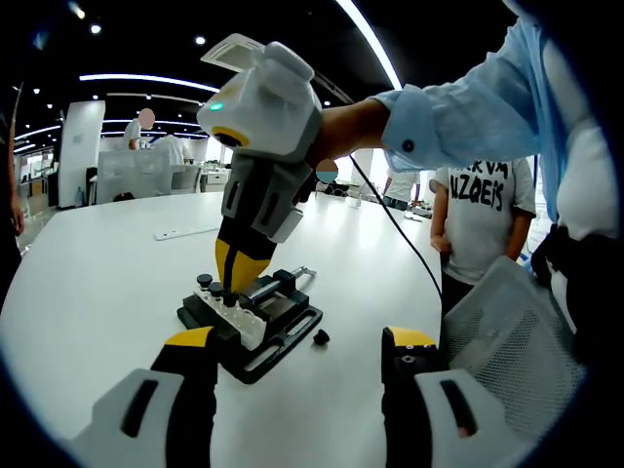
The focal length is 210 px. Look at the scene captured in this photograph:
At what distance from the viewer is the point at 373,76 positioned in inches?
110.11

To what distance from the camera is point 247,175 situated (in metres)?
0.170

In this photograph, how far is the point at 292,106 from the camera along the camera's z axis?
0.111 metres

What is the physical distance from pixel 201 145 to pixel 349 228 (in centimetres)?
711.6

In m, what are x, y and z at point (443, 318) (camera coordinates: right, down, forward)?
(0.258, 0.153, 0.299)

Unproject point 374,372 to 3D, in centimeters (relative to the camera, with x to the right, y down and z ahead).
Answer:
(7.9, 15.5, 18.6)

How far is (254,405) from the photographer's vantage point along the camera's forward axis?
0.135 metres

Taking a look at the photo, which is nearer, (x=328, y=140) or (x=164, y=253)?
(x=328, y=140)

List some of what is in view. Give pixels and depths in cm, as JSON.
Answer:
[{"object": "dark vise", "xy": [283, 331], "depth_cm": 22.8}]

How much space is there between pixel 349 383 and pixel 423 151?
247mm

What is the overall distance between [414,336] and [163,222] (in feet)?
2.181

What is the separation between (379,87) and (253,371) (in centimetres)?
463.8

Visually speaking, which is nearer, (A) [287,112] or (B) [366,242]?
(A) [287,112]

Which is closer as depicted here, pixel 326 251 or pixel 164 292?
pixel 164 292

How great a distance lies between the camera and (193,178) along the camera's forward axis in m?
2.217

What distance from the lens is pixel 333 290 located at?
1.156 ft

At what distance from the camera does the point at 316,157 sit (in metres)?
0.160

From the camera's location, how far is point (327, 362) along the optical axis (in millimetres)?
199
